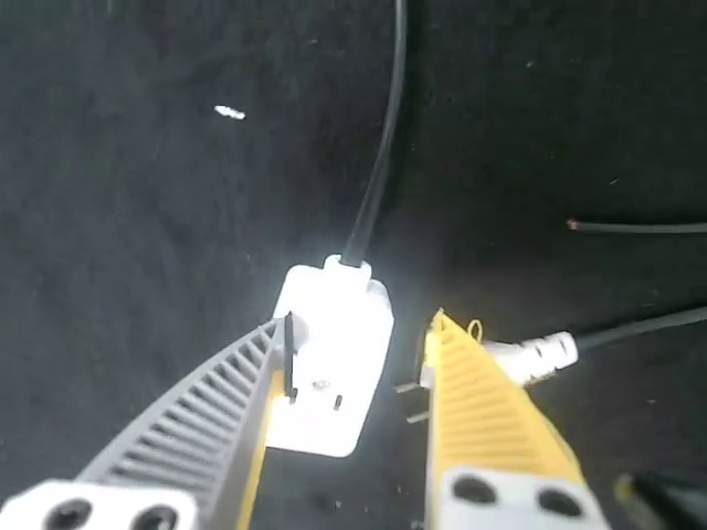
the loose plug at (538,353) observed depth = 5 in
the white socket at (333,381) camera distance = 5 in
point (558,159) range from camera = 5 in
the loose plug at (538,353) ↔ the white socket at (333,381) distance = 2 in
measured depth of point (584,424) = 6 in
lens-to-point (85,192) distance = 5 in
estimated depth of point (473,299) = 5 in
